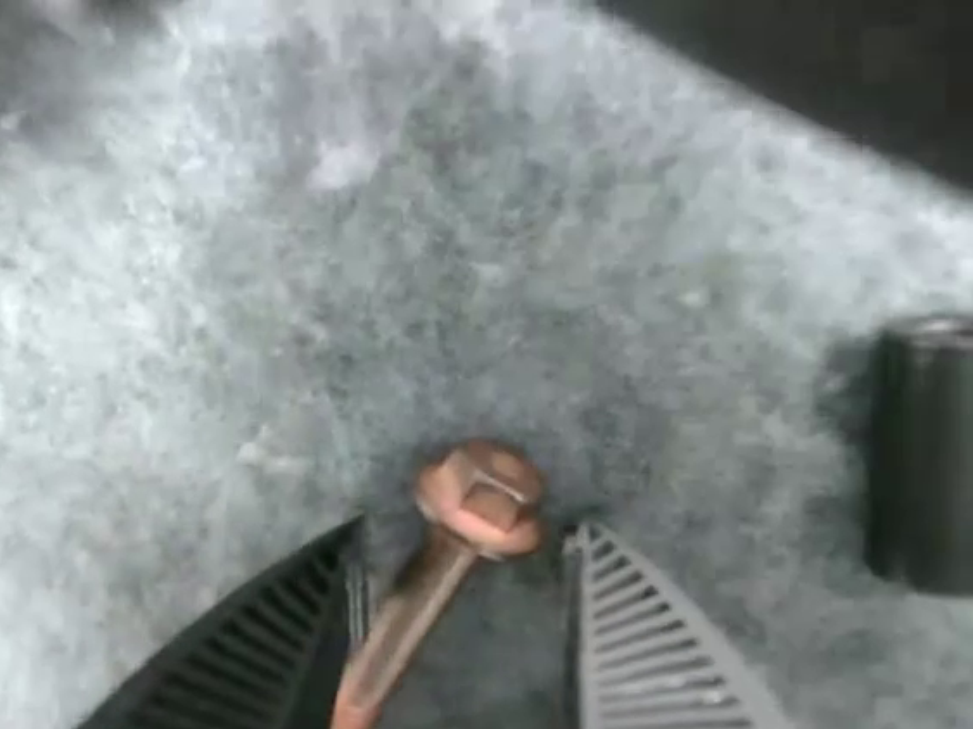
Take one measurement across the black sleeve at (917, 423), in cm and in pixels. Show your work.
Real size: about 4.0 cm
Edges: (917, 318), (917, 589)
Apparent size = 589 - 318 = 271 px
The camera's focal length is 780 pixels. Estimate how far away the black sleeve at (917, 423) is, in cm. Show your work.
Distance from the camera = focal length * real size / apparent size = 780 * 4.0 / 271 = 11.5 cm
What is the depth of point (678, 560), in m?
0.131
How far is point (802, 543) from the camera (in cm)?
12.6
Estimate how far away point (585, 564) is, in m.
0.112
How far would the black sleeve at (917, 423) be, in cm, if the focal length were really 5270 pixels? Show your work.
Distance from the camera = focal length * real size / apparent size = 5270 * 4.0 / 271 = 77.8 cm
